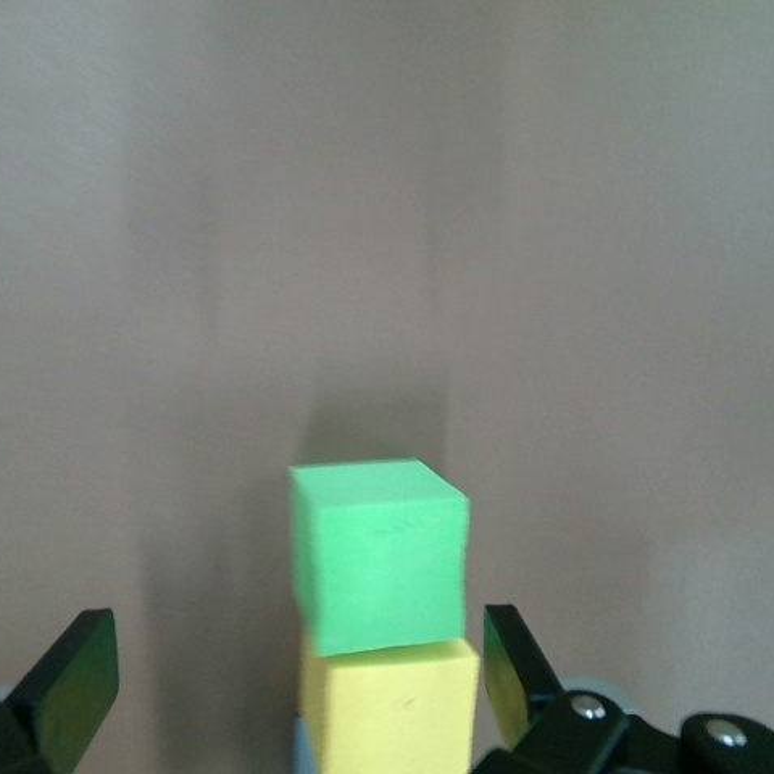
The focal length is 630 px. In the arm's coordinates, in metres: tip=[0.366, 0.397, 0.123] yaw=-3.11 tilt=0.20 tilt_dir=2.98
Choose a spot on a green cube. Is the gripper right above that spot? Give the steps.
Green cube: at (378, 549)
Going straight down, the gripper lands at: (262, 482)
Error right in the picture: about 0.037 m
Error up in the picture: about -0.009 m
Picture right, in the arm's axes = (cos(yaw), sin(yaw)) = (cos(-3.11), sin(-3.11)) = (-1.000, -0.032)
Picture up, in the arm's axes = (-sin(yaw), cos(yaw)) = (0.032, -1.000)
Move = error right * picture right + error up * picture up = 0.037 * (-1.000, -0.032) + (-0.009) * (0.032, -1.000) = (-0.037, 0.008) m
Target = tip + move = (0.366, 0.397) + (-0.037, 0.008) = (0.329, 0.405) m
Length of the move = sqrt((-0.037)^2 + 0.008^2) = 0.038 m
Lined up (within 0.02 m)? 0.038 >= 0.02, so no
